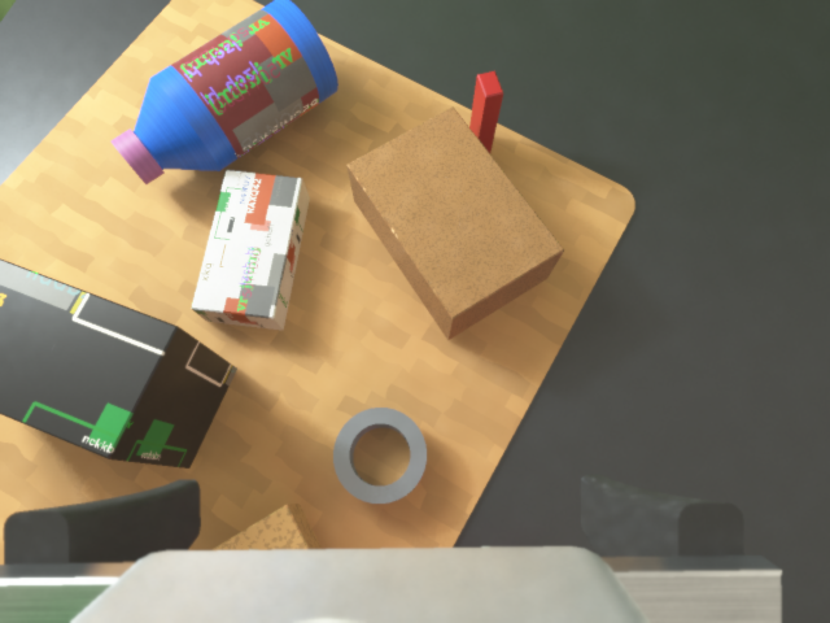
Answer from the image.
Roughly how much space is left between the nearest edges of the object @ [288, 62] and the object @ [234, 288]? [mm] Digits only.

5

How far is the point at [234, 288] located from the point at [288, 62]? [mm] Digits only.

135

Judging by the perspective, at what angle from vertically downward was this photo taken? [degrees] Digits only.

18

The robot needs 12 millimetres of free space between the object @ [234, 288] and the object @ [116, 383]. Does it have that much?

yes

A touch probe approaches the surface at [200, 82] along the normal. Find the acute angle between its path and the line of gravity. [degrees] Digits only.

12

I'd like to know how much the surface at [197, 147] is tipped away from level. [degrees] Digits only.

70

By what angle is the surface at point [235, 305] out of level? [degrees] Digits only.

2

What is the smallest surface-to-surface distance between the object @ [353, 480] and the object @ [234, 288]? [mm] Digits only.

69

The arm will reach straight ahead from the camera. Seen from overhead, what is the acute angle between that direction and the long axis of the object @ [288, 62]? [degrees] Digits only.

50

